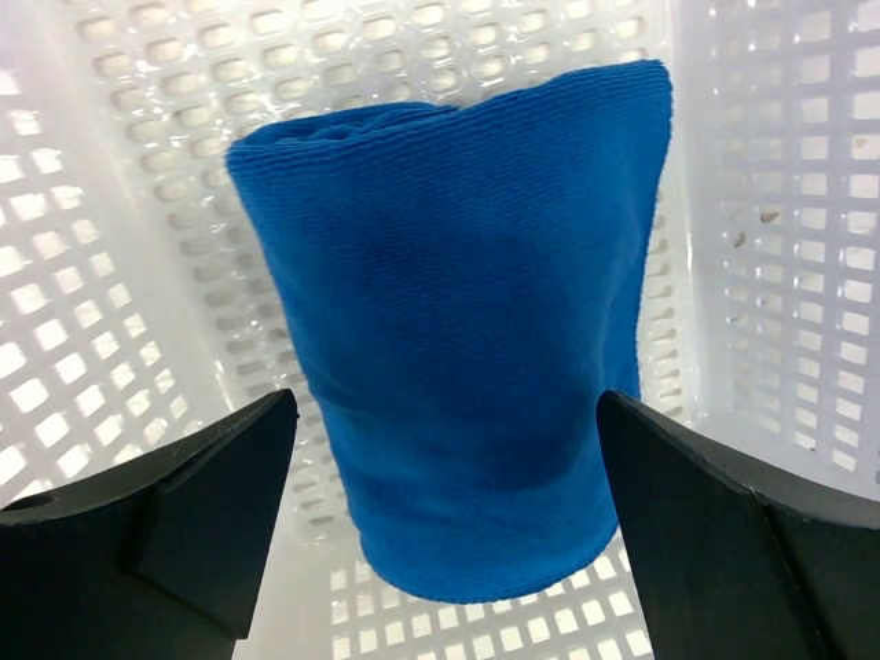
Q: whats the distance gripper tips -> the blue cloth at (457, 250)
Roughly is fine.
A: approx. 5 centimeters
